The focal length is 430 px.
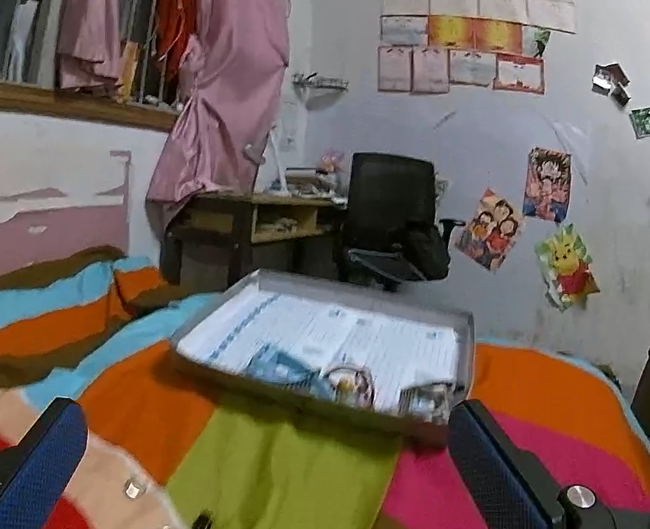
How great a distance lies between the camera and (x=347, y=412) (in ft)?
1.363

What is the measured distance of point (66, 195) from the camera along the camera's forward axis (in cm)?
108.1

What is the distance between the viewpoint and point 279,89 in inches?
76.98

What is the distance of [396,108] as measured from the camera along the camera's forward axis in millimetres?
2281

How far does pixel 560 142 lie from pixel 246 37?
164.2 cm

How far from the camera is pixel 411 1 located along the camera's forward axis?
84.84 inches

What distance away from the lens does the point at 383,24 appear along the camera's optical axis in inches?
88.17

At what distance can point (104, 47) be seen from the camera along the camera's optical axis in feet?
3.279

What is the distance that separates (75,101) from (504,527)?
1342 mm

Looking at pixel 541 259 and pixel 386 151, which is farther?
pixel 386 151

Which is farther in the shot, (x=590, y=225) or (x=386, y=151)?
(x=386, y=151)

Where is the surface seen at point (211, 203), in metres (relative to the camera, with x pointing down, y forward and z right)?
(-0.207, 1.394, -0.378)

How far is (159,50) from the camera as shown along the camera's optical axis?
1.369 metres

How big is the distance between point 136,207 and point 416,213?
4.333 ft

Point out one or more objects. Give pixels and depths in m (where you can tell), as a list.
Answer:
- desk (251,220): 1.358 m
- grey tray (467,338): 0.549 m
- small ring (134,487)

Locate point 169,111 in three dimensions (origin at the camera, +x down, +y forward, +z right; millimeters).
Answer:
(-569, 1431, -556)

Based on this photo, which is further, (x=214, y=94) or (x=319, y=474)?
(x=214, y=94)

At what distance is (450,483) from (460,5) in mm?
2479
